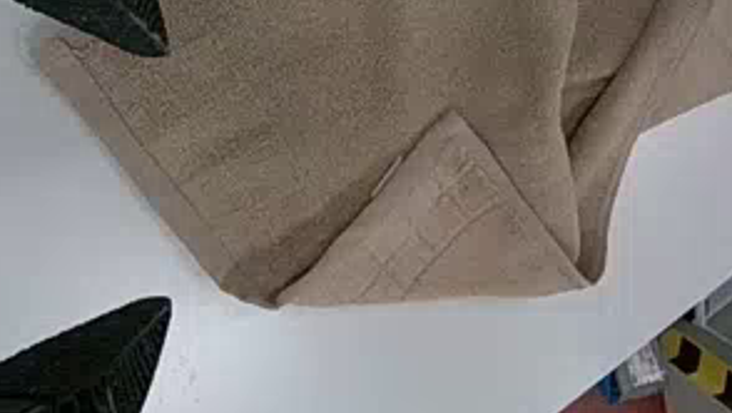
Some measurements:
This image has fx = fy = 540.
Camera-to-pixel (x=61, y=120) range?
Around 23.6 cm
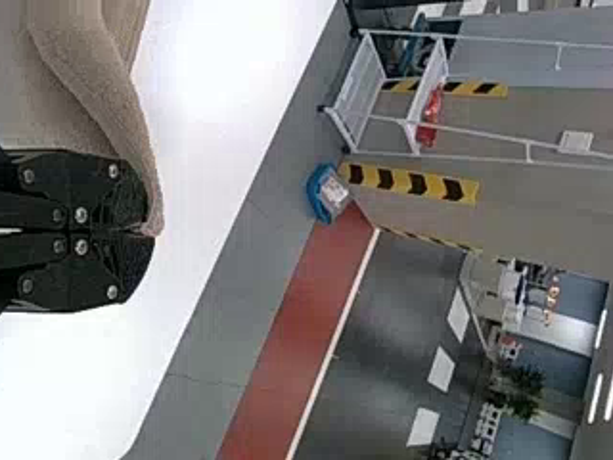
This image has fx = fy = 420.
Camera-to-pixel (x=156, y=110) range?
Around 48.4 cm
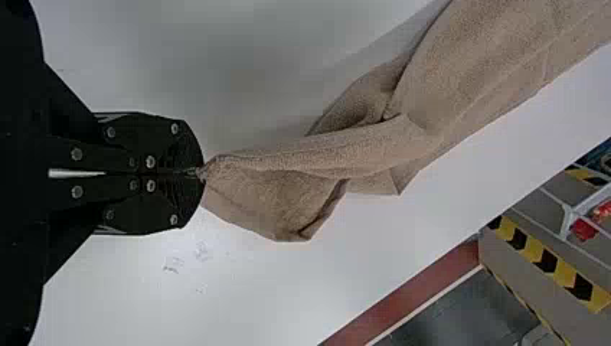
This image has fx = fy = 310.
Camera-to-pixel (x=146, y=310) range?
Around 31.7 cm
